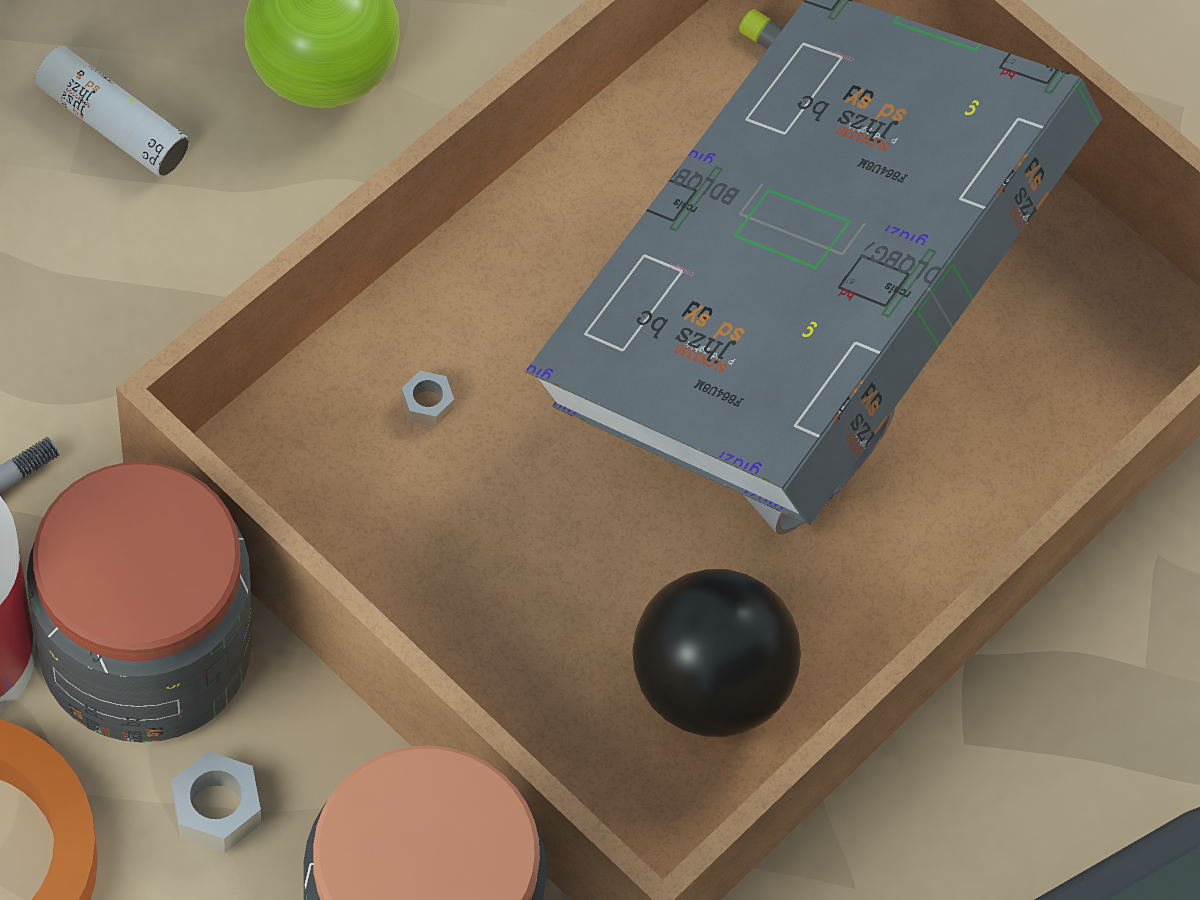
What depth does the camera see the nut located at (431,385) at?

153 cm

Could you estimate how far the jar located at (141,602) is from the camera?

139 cm

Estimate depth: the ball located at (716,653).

142 cm

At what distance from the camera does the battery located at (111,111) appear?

156 cm

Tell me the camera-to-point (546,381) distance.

146 cm

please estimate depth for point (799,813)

145 cm

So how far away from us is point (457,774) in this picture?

132 cm

